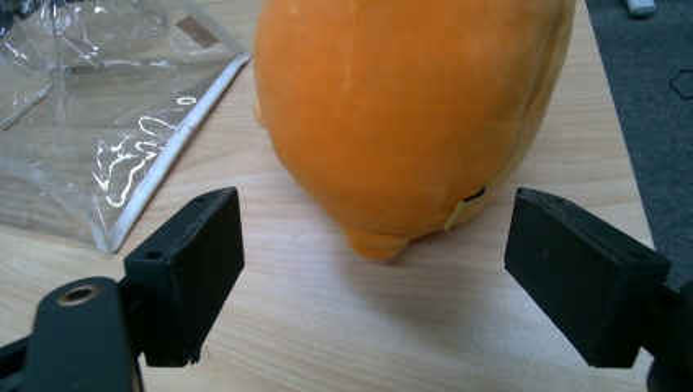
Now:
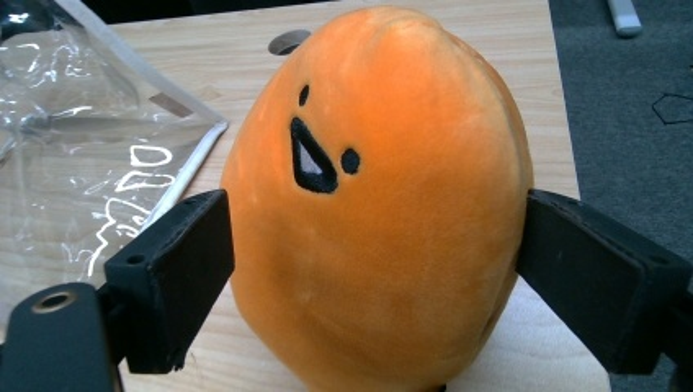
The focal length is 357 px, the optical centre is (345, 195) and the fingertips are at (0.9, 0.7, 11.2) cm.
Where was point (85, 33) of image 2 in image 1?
out of view
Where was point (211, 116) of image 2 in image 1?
[235, 48]
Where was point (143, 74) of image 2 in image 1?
[176, 2]
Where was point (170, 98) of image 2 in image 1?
[196, 22]
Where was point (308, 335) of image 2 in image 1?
[349, 133]
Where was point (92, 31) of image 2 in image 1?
out of view
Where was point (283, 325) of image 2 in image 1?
[323, 134]
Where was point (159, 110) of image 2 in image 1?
[184, 38]
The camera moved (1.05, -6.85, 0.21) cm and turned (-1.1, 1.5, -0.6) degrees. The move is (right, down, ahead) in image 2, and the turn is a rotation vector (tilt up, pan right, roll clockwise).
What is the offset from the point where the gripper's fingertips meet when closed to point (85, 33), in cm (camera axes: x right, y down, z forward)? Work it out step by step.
Same point in image 1: out of view, so can't triangulate
Estimated depth ≈ 24.6 cm
Right of the camera ≈ -18.2 cm
Down from the camera ≈ -11.3 cm
From the fingertips = (right, down, depth) - fingertips = (-18.2, -11.3, 24.6) - (0.9, 0.7, 11.2) = (-19.1, -12.0, 13.4) cm
If I closed now, would that point be between the fingertips? no
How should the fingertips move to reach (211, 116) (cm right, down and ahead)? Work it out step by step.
Same point in image 1: (235, 48)
Lens distortion: small
Corrected for the turn = (235, 48) rotated by (1.1, -1.5, 0.6) degrees = (225, 37)
Disparity in y = 37 - 116 = -79 px
Pixels from centre = 37 - 195 = -158 px
Depth = (focal length * move down - pixels from centre * move ahead) / disparity = (357 * (-6.85) - (-158) * 0.21) / (-79) = (-2445.45 - (-33.18)) / (-79) = -2412.27 / (-79) = 30.5 cm
Right of the camera = (x - centre x) * depth / focal length = (211 - 345) * 30.5 / 357 = -11.4 cm
Down from the camera = (y - centre y) * depth / focal length = (116 - 195) * 30.5 / 357 = -6.7 cm
From the fingertips = (right, down, depth) - fingertips = (-11.4, -6.7, 30.5) - (0.9, 0.7, 11.2) = (-12.3, -7.4, 19.3) cm
If I closed now, would that point be between the fingertips? no
